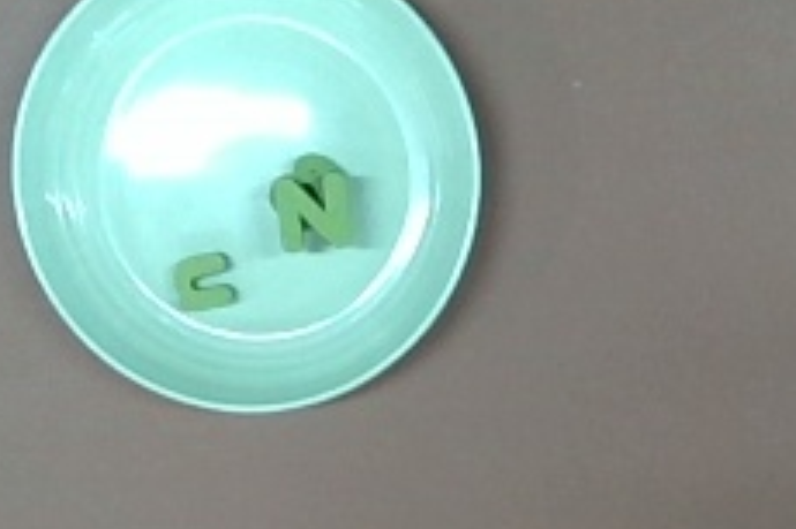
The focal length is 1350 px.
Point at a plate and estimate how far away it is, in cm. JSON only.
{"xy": [250, 181], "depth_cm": 58.6}
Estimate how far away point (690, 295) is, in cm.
59.1
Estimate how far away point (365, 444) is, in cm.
60.8
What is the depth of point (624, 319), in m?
0.593
